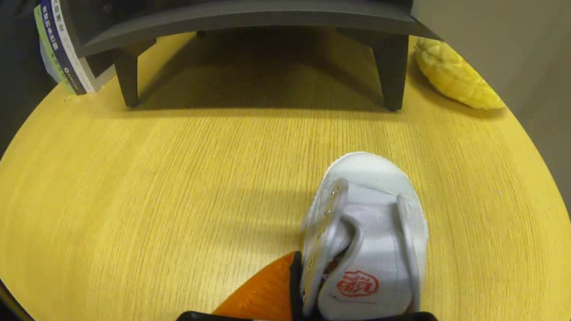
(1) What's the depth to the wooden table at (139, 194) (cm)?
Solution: In camera coordinates, the wooden table at (139, 194) has a depth of 19.7cm.
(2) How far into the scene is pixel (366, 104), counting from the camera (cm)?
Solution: The z-distance from the camera to pixel (366, 104) is 26.1cm.
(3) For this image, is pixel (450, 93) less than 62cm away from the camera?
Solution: Yes
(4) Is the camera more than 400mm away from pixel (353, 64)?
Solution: No
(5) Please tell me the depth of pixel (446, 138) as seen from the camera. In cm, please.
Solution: From the lens, pixel (446, 138) is about 22.3cm away.
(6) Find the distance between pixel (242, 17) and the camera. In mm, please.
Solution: Relative to the camera, pixel (242, 17) sits at a depth of 174mm.
